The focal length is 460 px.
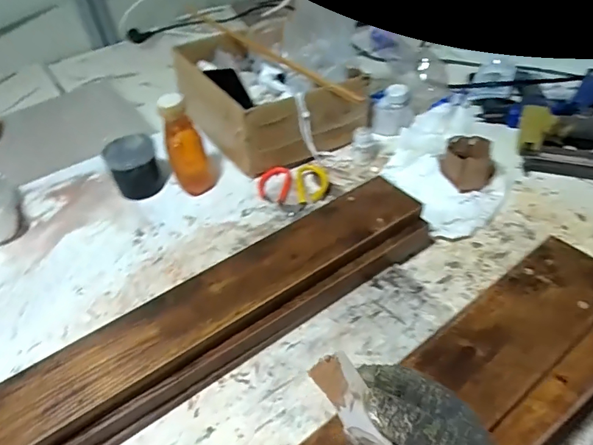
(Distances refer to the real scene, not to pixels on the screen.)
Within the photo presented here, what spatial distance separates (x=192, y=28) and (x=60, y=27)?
37.2 cm

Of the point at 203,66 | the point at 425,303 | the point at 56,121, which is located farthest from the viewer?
the point at 56,121

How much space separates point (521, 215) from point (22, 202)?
2.593ft

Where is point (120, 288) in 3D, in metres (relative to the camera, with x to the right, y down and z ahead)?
(-0.237, 0.089, 0.614)

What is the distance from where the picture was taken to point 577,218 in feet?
2.192

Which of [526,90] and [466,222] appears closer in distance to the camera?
[466,222]

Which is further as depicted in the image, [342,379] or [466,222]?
[466,222]

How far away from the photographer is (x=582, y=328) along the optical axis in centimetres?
42.3

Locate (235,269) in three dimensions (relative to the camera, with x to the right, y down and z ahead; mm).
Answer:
(-72, 55, 538)

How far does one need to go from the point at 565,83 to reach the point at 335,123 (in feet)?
1.627

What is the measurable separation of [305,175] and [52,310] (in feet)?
1.409

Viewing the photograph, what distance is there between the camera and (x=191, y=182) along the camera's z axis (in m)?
0.741

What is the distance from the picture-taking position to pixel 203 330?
48.4 cm

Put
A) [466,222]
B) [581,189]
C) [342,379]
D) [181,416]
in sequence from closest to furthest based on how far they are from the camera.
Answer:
[342,379] < [181,416] < [466,222] < [581,189]

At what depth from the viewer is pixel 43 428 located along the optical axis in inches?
16.45

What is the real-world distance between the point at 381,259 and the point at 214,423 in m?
0.280

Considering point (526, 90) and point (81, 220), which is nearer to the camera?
point (81, 220)

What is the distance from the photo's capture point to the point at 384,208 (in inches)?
23.44

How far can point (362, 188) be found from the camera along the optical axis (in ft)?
2.070

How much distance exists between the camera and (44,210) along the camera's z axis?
0.753 meters

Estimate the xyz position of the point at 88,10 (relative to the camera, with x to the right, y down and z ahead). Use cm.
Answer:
(-54.2, -55.3, 118.6)

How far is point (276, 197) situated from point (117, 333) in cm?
32.7

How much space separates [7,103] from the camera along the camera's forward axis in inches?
41.69
